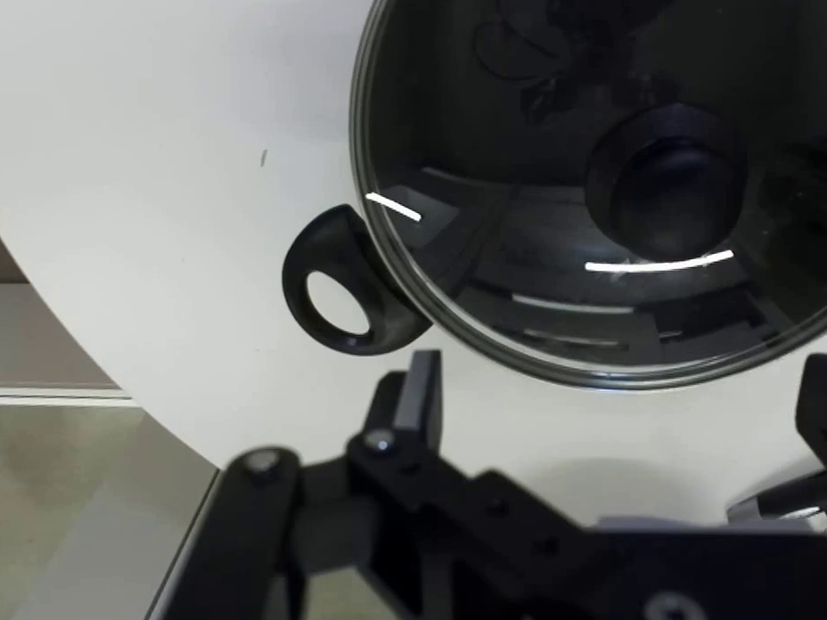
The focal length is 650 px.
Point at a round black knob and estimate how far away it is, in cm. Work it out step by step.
Position in the image: (667, 162)
Endpoints: (586, 182), (743, 182)
Span in pixels = 743 − 586 = 157 px
Physical span ≈ 5.2 cm
Depth = focal length × physical span / span in pixels = 650 × 5.2 / 157 = 21.5 cm
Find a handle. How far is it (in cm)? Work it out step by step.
Position in the image: (334, 251)
Endpoints: (303, 230), (383, 353)
Span in pixels = √((383 − 303)² + (353 − 230)²) = 147 px
Physical span ≈ 7.3 cm
Depth = focal length × physical span / span in pixels = 650 × 7.3 / 147 = 32.3 cm
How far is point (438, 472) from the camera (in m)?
0.107
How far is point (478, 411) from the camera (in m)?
0.524
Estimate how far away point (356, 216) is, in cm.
31.9
